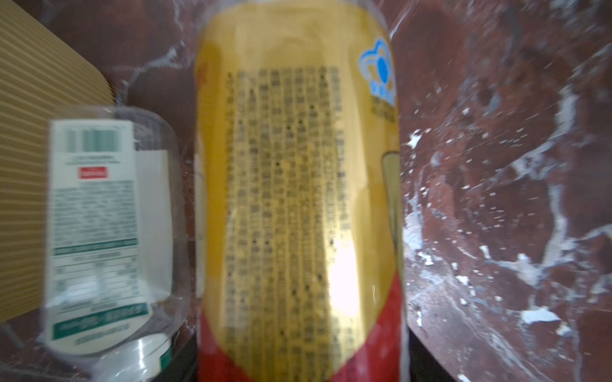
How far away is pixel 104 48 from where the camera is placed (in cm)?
19.2

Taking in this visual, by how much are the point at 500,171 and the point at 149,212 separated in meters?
0.258

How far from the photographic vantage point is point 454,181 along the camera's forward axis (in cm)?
17.7

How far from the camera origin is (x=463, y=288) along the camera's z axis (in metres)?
0.167

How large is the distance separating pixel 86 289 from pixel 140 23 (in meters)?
0.211

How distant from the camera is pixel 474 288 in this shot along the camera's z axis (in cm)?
16.7

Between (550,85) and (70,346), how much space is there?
1.237 feet

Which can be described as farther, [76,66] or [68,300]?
[76,66]

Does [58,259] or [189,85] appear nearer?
[58,259]

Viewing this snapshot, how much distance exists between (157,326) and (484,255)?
23.8 centimetres

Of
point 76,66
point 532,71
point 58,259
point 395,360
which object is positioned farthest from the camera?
point 532,71

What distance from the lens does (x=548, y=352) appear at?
0.531 feet

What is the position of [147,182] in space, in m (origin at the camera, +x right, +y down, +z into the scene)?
(-0.090, -0.004, 0.123)

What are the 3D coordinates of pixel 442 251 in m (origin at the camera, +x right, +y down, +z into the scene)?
(0.110, 0.045, 0.171)

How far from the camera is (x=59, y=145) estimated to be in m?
0.115

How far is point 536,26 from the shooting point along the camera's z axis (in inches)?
7.51

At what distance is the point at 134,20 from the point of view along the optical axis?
19.5 cm
